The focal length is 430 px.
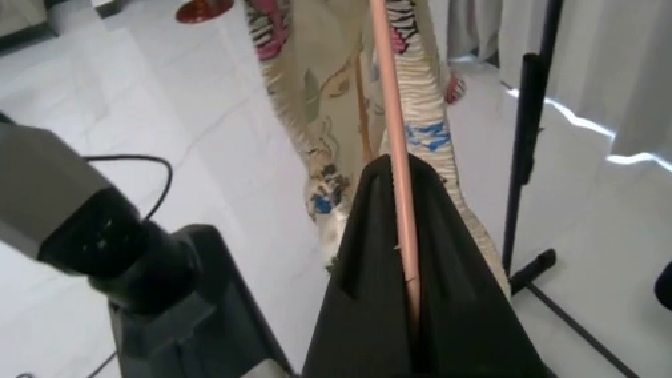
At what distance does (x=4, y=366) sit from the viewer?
53.75 inches

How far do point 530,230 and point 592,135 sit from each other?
19.51 inches

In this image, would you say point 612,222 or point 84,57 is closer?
point 612,222

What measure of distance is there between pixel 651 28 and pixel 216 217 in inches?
58.91

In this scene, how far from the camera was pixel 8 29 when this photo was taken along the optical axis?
10.552ft

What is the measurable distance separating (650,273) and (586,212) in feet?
0.805

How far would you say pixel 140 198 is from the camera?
5.769 ft

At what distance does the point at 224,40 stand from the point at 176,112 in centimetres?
63.3

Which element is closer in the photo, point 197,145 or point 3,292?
point 3,292

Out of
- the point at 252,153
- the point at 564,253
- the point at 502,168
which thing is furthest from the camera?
the point at 252,153

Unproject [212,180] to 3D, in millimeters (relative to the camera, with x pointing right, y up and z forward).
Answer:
(-490, 36, 1743)

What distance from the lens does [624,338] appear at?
3.354 ft

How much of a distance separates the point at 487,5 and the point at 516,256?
1019mm

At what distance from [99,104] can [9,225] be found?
2.384 meters

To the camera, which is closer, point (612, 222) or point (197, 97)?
point (612, 222)

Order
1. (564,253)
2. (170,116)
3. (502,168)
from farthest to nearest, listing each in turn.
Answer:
1. (170,116)
2. (502,168)
3. (564,253)

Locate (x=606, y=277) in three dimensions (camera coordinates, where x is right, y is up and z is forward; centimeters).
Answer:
(74.2, -24.3, 113.5)

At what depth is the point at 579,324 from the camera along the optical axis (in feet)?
3.510

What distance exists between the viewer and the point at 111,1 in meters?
3.390

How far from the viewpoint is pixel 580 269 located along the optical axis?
116.8 centimetres

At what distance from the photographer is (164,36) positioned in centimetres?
277.8

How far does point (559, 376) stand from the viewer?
1003 millimetres

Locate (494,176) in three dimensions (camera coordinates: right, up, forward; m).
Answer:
(0.548, 0.044, 1.452)
